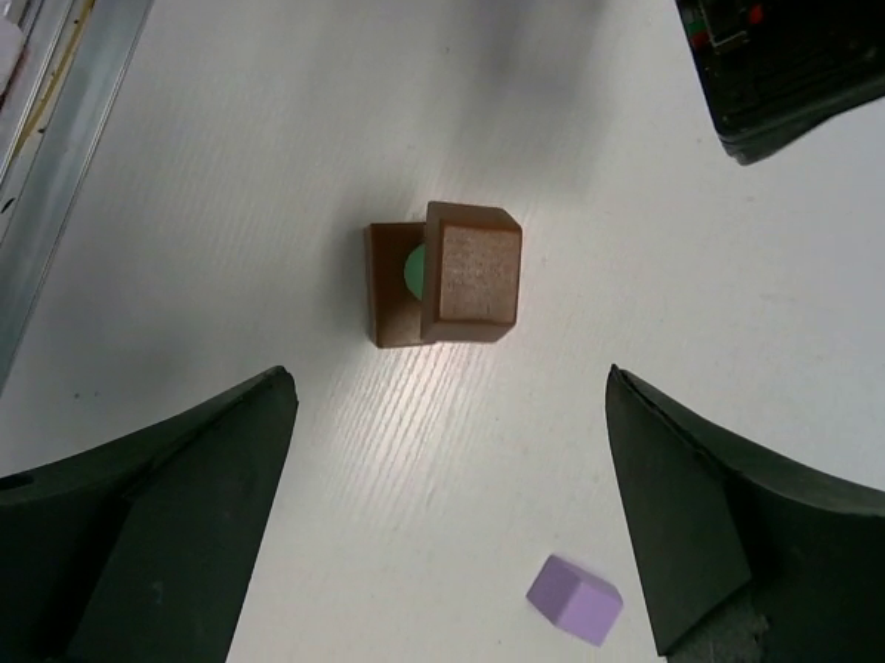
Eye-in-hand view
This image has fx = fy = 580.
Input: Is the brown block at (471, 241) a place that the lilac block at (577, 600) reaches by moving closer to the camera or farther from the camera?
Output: closer
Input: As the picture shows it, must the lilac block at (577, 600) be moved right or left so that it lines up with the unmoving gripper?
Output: left
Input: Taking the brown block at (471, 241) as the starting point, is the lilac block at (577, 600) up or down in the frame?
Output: down
